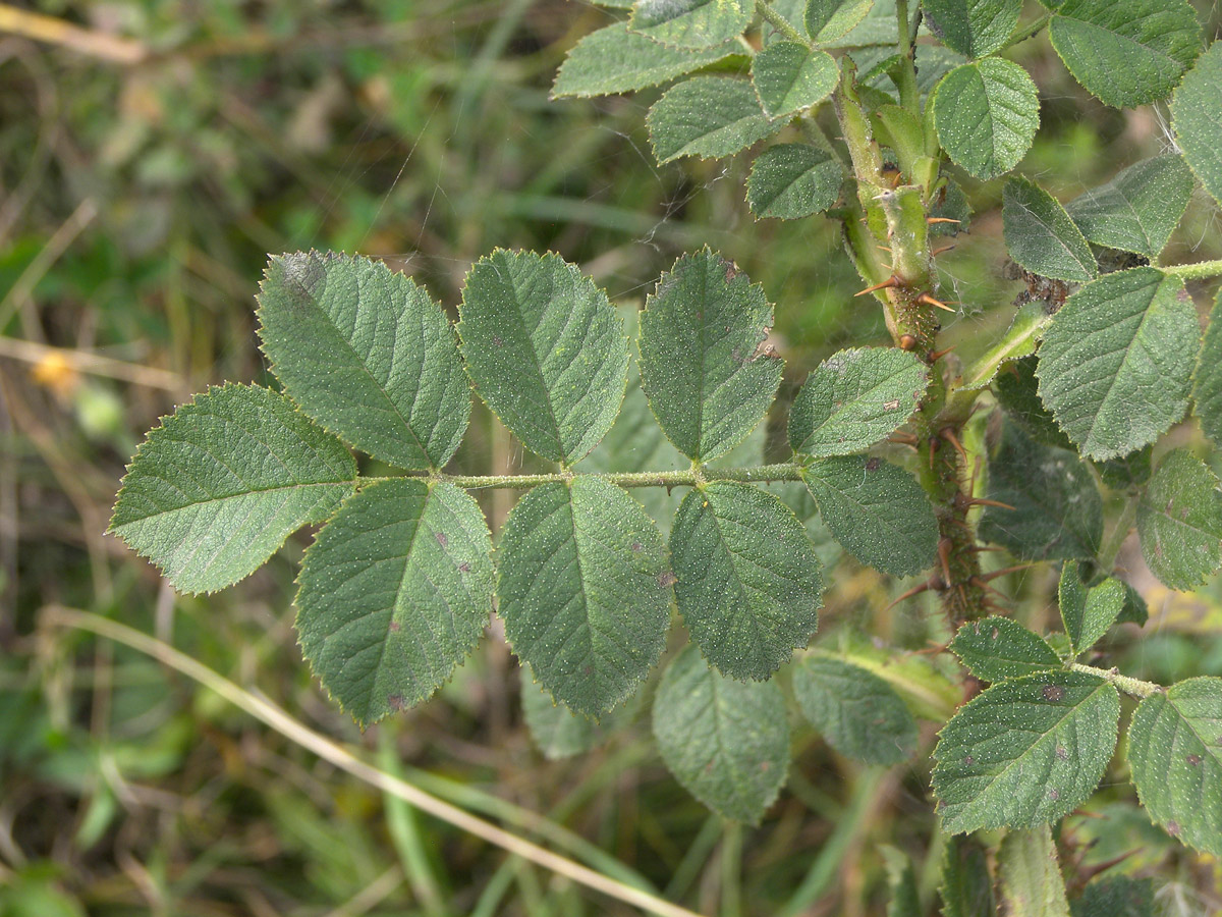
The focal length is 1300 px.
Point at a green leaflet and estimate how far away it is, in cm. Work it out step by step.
Position in the image: (395, 593)
Edges: (348, 710), (439, 483)
Size in pixels = sqrt((439 - 348)^2 + (710 - 483)^2) = 245 px
True size: about 2.3 cm
Distance from the camera = focal length * true size / size in pixels = 1300 * 2.3 / 245 = 12.2 cm
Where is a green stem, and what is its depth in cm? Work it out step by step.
Position in the image: (616, 477)
Edges: (363, 484), (799, 473)
Size in pixels = sqrt((799 - 363)^2 + (484 - 473)^2) = 436 px
True size: about 4.4 cm
Distance from the camera = focal length * true size / size in pixels = 1300 * 4.4 / 436 = 13.1 cm
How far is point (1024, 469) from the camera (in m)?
0.149
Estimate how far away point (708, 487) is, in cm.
13.1
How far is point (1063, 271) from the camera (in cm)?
12.8
